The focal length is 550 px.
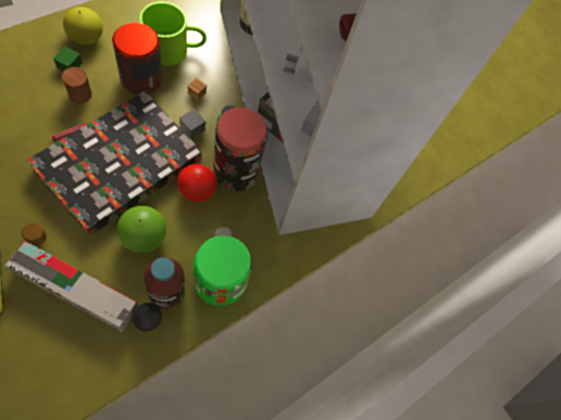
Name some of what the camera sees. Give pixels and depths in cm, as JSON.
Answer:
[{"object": "jar", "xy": [222, 270], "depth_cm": 80.1}, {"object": "mug", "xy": [170, 24], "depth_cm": 105.9}, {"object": "can", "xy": [138, 58], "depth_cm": 92.4}, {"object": "cylinder", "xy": [77, 85], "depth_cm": 95.2}]

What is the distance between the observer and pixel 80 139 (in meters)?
0.94

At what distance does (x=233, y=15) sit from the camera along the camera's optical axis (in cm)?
111.5

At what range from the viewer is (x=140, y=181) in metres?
0.92

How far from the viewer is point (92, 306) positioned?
32.52 inches

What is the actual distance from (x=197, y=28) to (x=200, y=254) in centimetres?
44.4

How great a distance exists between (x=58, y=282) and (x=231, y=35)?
56.7 centimetres

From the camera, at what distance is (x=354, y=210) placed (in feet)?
3.04

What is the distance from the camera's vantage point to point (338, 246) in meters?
0.95

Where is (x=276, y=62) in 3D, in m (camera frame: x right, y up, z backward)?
(-0.005, 0.228, -0.852)

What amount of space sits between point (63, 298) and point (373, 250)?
1318mm

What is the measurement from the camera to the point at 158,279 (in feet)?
2.54

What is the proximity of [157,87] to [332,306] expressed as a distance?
3.614 feet

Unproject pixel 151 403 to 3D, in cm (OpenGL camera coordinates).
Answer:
(-38.2, -57.9, -169.4)

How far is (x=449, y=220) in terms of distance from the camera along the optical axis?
6.821 ft
